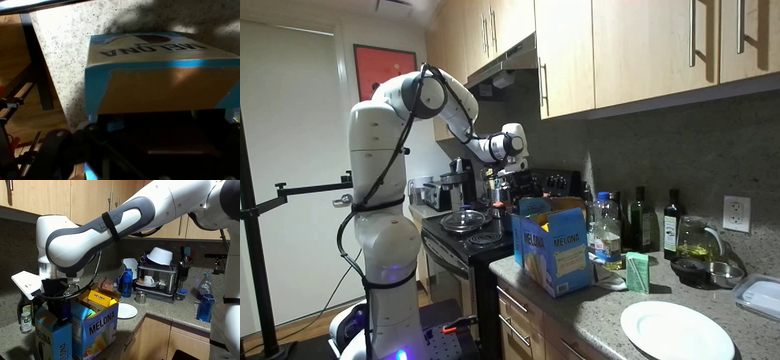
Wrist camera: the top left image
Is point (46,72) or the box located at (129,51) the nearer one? Closer: the box located at (129,51)
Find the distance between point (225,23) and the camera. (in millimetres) 352mm, roughly.
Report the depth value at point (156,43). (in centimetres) Maybe 21.8cm.
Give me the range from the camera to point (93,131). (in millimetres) About 113mm.
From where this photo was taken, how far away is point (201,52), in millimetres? Roughly 166mm.
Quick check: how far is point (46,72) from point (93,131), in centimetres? Looks like 122.5cm.
